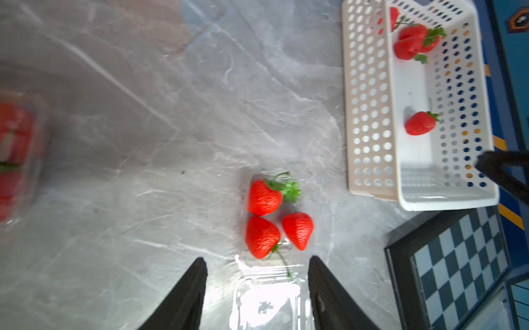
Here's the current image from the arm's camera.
Q1. I need the approach-axis distance from the fingertips to the strawberries.
A1. 10.6 cm.

Q2. Relative to the gripper, how far over to the left or right is the strawberries?
A2. Right 0.4 cm.

